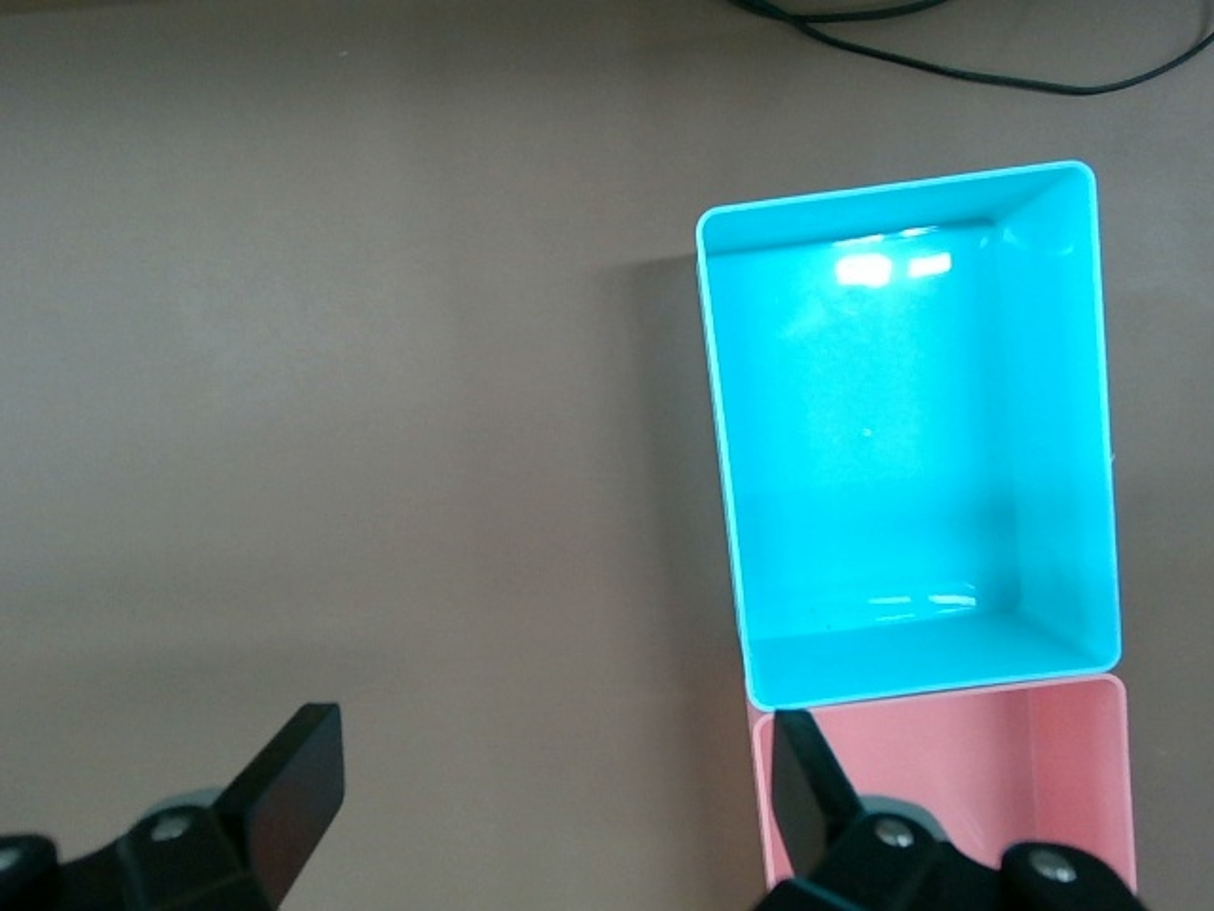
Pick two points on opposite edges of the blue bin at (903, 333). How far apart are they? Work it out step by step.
Actual size ≈ 32.1 cm
Edge pixels: (891, 185), (948, 688)
Size in pixels = √((948 − 891)² + (688 − 185)²) = 506 px
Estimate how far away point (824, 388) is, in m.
0.547
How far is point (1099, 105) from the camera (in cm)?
52.3
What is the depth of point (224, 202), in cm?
54.3
